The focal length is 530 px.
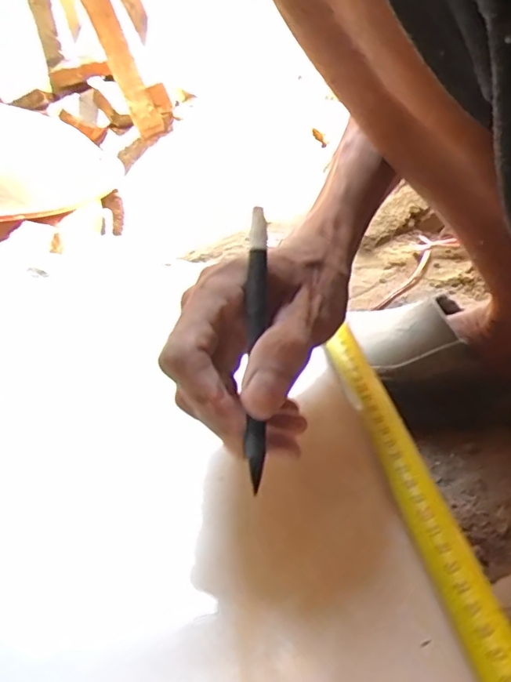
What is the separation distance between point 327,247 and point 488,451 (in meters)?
0.24

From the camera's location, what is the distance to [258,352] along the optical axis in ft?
0.76

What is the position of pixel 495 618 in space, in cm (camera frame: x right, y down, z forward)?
(10.5, 12.1, 23.2)

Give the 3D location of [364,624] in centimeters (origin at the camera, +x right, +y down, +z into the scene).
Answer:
(5.1, 13.2, 24.9)

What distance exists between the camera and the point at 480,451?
43.3 cm

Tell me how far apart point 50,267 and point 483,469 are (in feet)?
2.55

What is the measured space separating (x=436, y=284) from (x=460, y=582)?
43.5cm

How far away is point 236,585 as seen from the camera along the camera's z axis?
25.9 cm

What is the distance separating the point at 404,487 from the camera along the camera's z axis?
29.3 centimetres

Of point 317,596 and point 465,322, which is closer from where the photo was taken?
point 317,596

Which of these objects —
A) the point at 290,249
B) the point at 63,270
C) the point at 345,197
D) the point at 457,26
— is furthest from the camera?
the point at 63,270

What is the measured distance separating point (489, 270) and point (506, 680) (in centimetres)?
25.6

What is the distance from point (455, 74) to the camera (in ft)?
0.76

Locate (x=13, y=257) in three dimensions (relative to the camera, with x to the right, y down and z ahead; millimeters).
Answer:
(-380, -131, 836)

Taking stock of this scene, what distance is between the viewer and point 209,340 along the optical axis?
238 mm

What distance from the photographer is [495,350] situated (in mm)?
418

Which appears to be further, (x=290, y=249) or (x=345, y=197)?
(x=345, y=197)

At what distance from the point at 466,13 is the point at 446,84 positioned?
0.03m

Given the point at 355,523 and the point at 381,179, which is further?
the point at 381,179

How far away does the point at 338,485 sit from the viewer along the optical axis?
0.31 meters

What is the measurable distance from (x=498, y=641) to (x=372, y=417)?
0.14m

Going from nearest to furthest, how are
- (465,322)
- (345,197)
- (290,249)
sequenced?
(290,249) < (345,197) < (465,322)

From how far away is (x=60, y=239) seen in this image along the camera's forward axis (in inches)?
35.20
